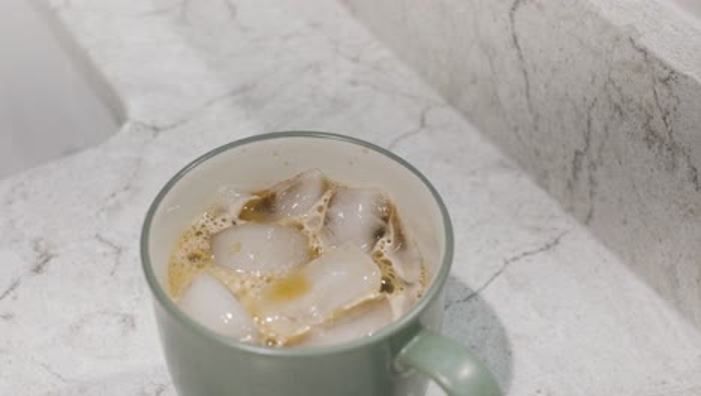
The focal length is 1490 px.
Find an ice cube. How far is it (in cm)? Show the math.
Pixel: (318, 291)
Edges: (262, 320), (373, 263)
Apparent span = √((373 − 262)² + (320 − 263)²) = 125 px
Physical span ≈ 3.6 cm
Distance from the camera = focal length × physical span ÷ apparent span = 1490 × 3.6 ÷ 125 = 42.9 cm
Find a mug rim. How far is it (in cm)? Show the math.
Pixel: (301, 350)
Edges: (143, 254), (451, 257)
Apparent span = √((451 − 143)² + (257 − 254)²) = 308 px
Physical span ≈ 8.3 cm
Distance from the camera = focal length × physical span ÷ apparent span = 1490 × 8.3 ÷ 308 = 40.2 cm
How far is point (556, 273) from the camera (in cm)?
50.2
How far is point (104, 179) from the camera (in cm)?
53.8
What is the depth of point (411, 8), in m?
0.571
